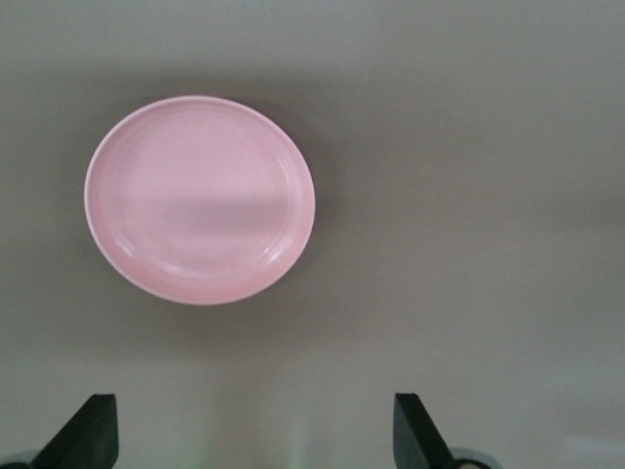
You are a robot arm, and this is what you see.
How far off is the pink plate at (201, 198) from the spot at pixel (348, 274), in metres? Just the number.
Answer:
0.17
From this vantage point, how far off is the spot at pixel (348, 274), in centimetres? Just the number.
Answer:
49
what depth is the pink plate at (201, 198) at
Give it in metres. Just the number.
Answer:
0.42
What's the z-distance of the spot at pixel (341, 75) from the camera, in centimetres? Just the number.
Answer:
39
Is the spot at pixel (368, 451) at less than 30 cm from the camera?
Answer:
no
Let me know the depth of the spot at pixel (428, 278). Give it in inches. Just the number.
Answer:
20
